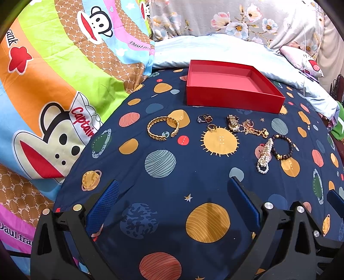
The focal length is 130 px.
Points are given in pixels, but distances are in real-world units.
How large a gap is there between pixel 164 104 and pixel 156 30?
1.106m

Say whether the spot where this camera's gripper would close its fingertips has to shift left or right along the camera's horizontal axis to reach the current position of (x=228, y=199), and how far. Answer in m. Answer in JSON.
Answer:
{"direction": "right", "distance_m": 0.074}

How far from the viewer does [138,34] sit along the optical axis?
21.40 inches

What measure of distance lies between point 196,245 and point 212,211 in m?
0.048

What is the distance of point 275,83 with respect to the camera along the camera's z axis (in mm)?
379

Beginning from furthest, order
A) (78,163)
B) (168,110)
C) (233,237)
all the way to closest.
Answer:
(168,110)
(78,163)
(233,237)

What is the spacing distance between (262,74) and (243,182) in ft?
1.168

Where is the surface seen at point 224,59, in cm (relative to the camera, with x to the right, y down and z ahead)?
(22.5, -34.4, 45.6)

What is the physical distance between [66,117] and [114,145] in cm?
12.9

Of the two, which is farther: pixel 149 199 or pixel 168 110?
pixel 168 110

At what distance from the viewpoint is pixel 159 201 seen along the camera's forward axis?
0.158 m

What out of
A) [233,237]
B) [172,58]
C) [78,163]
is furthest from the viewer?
[172,58]

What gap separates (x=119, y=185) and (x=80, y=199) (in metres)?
0.077

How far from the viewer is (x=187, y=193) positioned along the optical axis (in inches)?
6.40

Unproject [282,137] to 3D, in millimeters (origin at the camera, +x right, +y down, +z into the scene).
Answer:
(227, -6, 201)

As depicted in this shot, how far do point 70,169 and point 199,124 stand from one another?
27.2 cm

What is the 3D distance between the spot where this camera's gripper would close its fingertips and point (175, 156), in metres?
0.075

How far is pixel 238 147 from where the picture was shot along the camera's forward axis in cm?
20.4

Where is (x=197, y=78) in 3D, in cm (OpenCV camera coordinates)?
(8.1, -19.6, 38.8)

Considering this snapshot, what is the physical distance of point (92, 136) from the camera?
0.857ft

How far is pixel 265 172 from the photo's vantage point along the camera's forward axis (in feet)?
0.538

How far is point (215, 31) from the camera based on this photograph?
2.782 feet

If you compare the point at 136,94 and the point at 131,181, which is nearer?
the point at 131,181

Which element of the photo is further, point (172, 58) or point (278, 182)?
point (172, 58)

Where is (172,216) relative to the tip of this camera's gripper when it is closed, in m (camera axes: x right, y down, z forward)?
(0.001, 0.059, 0.013)

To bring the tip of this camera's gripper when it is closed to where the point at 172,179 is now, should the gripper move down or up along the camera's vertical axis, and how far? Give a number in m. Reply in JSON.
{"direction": "down", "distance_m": 0.020}

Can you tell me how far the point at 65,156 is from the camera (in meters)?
0.199
